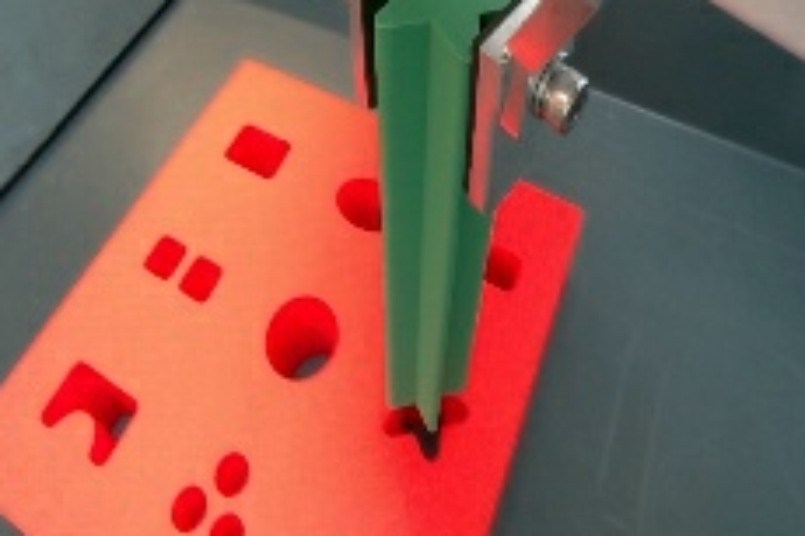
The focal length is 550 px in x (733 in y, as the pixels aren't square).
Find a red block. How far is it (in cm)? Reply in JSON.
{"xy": [215, 471], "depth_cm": 23.8}
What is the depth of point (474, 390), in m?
0.25
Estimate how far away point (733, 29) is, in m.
0.34
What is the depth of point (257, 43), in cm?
43.8
